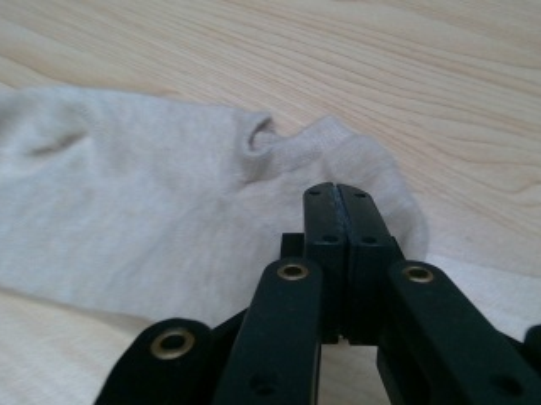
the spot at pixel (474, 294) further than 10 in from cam No.
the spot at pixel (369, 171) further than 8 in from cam No.
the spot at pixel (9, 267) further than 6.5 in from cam No.
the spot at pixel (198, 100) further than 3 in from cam Yes.
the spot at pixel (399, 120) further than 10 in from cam No.
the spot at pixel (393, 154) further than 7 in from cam No.
